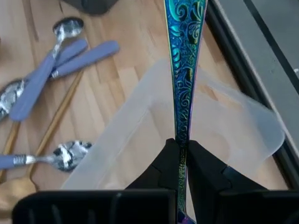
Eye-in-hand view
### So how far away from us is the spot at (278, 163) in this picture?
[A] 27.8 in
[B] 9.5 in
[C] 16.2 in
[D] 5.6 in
[B]

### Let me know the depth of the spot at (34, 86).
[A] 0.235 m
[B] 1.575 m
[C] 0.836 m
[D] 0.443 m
[A]

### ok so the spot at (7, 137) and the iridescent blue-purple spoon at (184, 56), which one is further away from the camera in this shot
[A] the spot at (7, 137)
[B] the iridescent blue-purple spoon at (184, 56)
[A]

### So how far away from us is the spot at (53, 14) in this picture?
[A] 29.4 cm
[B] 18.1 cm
[A]

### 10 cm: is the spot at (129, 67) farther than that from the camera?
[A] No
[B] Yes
[B]

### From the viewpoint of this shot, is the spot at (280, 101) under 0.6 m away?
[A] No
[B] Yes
[A]

